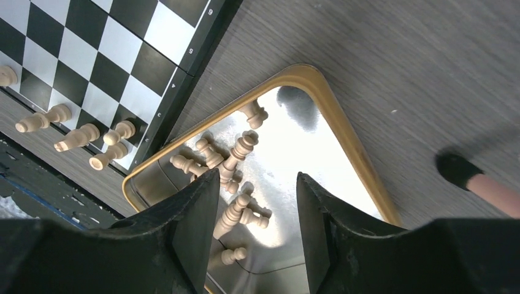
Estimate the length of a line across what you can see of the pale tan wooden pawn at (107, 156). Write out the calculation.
Physical size: about 3.3 cm
Endpoints: (91, 166), (124, 146)
Size in the image = sqrt((124 - 91)^2 + (166 - 146)^2) = 39 px
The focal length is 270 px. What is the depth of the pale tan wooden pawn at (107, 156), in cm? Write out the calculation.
Distance from the camera = focal length * physical size / size in the image = 270 * 3.3 / 39 = 22.8 cm
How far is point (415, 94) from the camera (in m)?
0.19
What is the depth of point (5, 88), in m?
0.26
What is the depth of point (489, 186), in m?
0.17
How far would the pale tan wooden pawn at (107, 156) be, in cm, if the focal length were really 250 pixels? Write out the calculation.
Distance from the camera = focal length * physical size / size in the image = 250 * 3.3 / 39 = 21.2 cm
